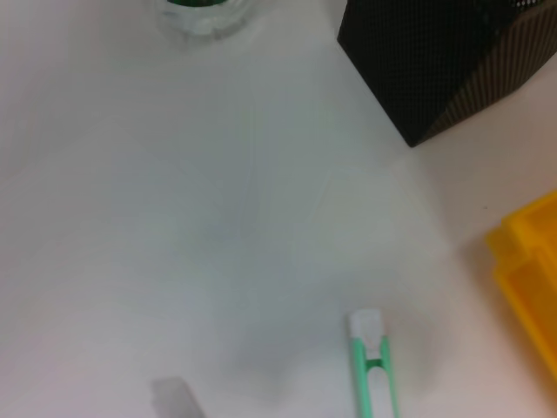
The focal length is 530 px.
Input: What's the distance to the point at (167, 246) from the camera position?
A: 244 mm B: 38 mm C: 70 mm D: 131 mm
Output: A
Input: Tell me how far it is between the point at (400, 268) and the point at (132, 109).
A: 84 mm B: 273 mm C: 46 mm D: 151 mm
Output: D
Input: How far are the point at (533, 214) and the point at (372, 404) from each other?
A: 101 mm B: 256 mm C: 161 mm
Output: A
